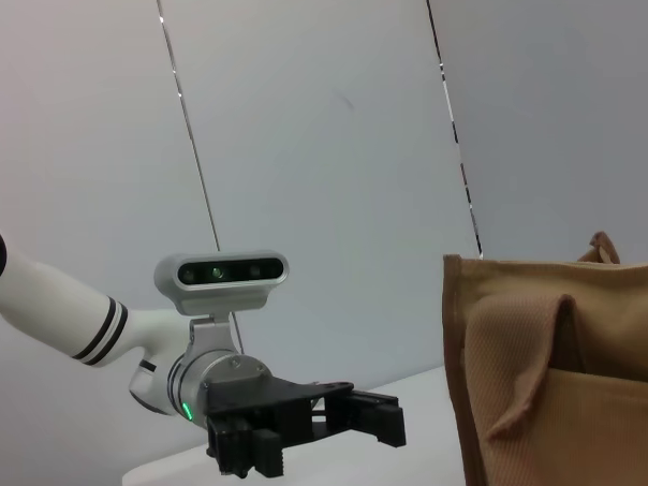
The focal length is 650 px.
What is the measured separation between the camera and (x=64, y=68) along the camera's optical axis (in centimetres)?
82.3

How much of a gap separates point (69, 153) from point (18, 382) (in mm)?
284

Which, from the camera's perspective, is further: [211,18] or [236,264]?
[211,18]

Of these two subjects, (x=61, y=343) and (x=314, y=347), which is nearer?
(x=61, y=343)

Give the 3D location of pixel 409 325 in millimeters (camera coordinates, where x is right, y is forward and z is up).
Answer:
(128, 969, -124)

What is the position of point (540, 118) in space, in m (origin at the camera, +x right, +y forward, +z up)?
(0.274, 0.825, 0.158)

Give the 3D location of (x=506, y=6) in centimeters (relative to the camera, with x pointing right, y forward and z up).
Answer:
(23.2, 82.8, 30.0)

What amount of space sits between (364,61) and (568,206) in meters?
0.35

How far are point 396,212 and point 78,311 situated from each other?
53.8 centimetres

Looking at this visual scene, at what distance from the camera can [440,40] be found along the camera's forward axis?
38.29 inches

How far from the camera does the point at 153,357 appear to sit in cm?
57.0

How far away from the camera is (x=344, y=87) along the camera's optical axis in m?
0.94

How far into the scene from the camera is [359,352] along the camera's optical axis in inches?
37.15

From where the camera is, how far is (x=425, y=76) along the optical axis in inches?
38.43

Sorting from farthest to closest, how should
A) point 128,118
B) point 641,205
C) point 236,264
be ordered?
1. point 128,118
2. point 641,205
3. point 236,264

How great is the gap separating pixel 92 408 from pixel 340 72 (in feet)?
1.83

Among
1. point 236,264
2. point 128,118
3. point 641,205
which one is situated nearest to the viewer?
point 236,264

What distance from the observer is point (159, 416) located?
842mm

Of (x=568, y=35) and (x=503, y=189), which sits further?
(x=503, y=189)

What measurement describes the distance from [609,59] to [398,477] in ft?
1.63

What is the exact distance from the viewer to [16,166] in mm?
805

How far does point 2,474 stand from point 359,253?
0.53 m

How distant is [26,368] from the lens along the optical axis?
2.605ft
